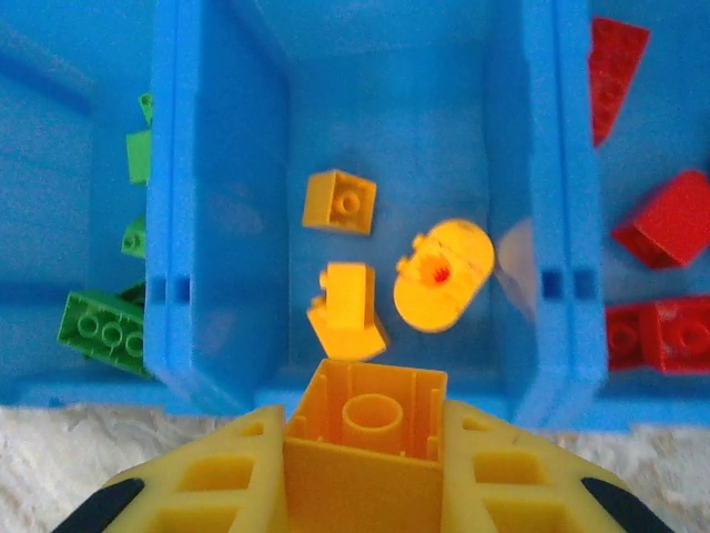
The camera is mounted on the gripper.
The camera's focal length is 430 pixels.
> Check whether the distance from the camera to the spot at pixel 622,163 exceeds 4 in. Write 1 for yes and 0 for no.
1
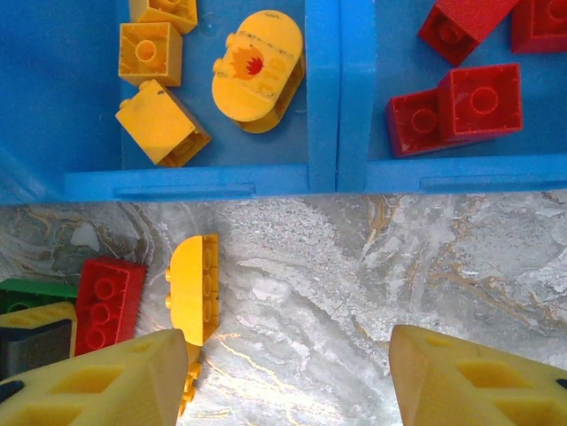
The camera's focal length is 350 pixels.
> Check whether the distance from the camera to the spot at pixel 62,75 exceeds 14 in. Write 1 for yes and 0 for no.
0
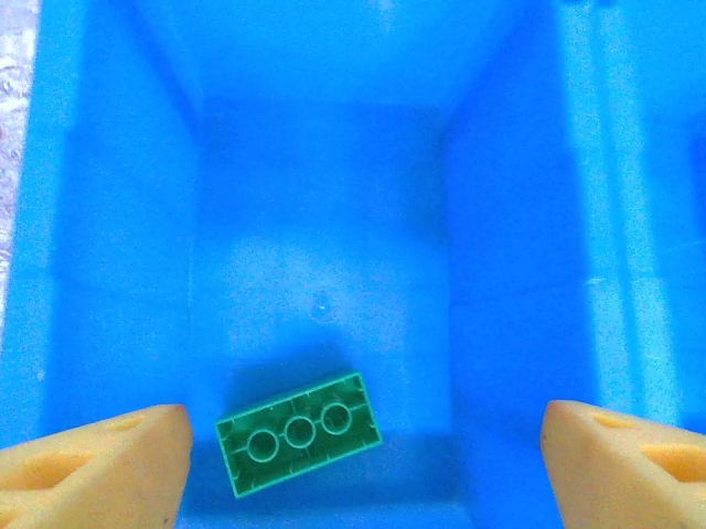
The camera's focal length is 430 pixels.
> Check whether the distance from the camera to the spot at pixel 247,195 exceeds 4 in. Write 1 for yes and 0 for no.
1
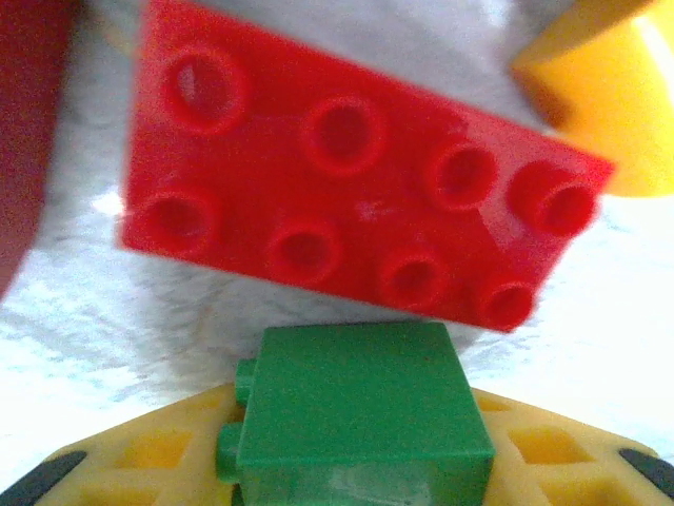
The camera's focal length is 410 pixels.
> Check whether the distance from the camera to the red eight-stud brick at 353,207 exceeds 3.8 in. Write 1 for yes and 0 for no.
0
